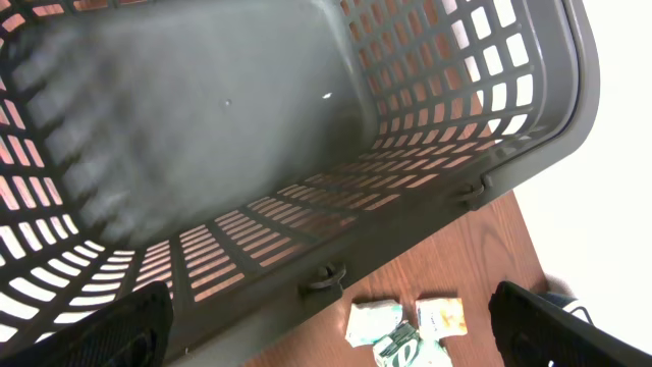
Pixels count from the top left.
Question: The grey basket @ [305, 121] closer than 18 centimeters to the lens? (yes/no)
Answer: No

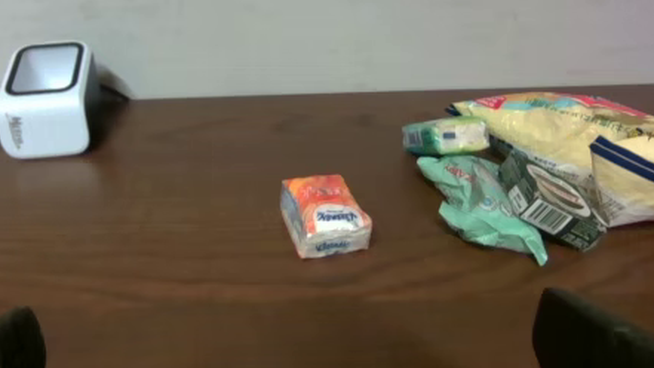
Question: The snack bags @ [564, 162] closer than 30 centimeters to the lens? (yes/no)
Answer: No

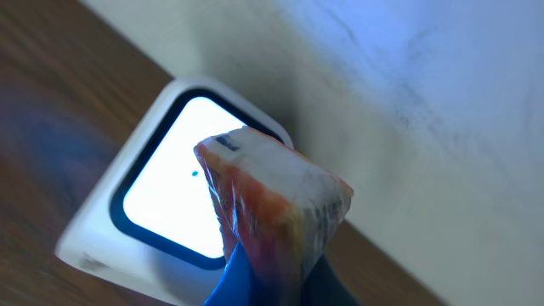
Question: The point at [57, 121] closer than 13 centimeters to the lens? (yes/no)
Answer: No

